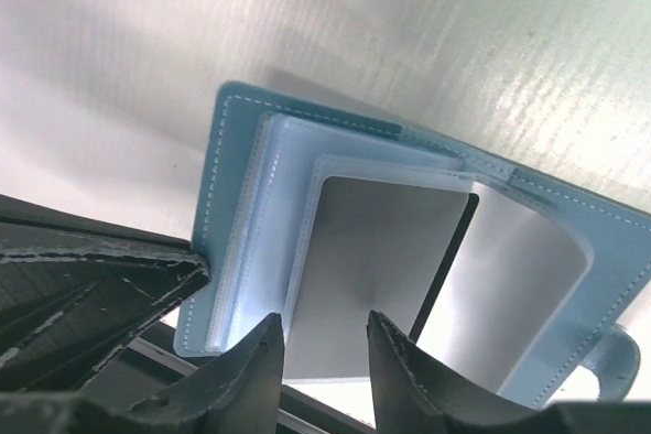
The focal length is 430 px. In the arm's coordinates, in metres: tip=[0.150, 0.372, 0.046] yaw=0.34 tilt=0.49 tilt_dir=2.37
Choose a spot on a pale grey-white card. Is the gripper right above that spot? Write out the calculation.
Pale grey-white card: at (378, 259)
Going straight down, the gripper lands at: (334, 300)
Gap right in the image ~ 0.015 m
Gap up in the image ~ 0.016 m
Image right, in the arm's axes = (cos(yaw), sin(yaw)) = (cos(0.34), sin(0.34)) = (0.943, 0.333)
Image up, in the arm's axes = (-sin(yaw), cos(yaw)) = (-0.333, 0.943)
Move = gap right * image right + gap up * image up = 0.015 * (0.943, 0.333) + 0.016 * (-0.333, 0.943) = (0.009, 0.020) m
New position = tip + move = (0.150, 0.372) + (0.009, 0.020) = (0.159, 0.392) m
Distance to move = sqrt(0.009**2 + 0.020**2) = 0.022 m
Lined up (within 0.02 m)? 0.022 >= 0.02, so no
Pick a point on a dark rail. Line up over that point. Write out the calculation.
Dark rail: at (306, 425)
Going straight down, the gripper lands at: (334, 300)
Gap right in the image ~ -0.021 m
Gap up in the image ~ -0.093 m
Image right, in the arm's axes = (cos(yaw), sin(yaw)) = (cos(0.34), sin(0.34)) = (0.943, 0.333)
Image up, in the arm's axes = (-sin(yaw), cos(yaw)) = (-0.333, 0.943)
Move = gap right * image right + gap up * image up = -0.021 * (0.943, 0.333) + (-0.093) * (-0.333, 0.943) = (0.011, -0.095) m
New position = tip + move = (0.150, 0.372) + (0.011, -0.095) = (0.161, 0.277) m
Distance to move = sqrt(0.011**2 + (-0.095)**2) = 0.096 m
Lined up already (within 0.02 m)? 0.096 >= 0.02, so no
